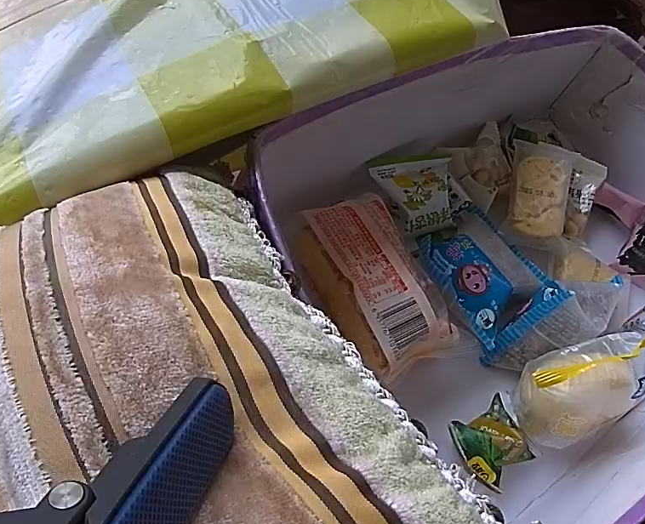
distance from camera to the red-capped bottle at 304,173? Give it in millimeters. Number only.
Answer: can't see any red-capped bottle
